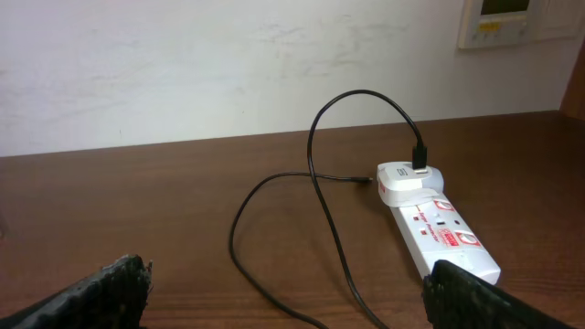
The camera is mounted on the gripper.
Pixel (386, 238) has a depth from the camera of 34cm.
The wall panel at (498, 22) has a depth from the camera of 52cm.
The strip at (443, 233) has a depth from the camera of 30cm.
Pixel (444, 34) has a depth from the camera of 55cm.
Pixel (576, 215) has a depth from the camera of 35cm.
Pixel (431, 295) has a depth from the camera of 9cm.
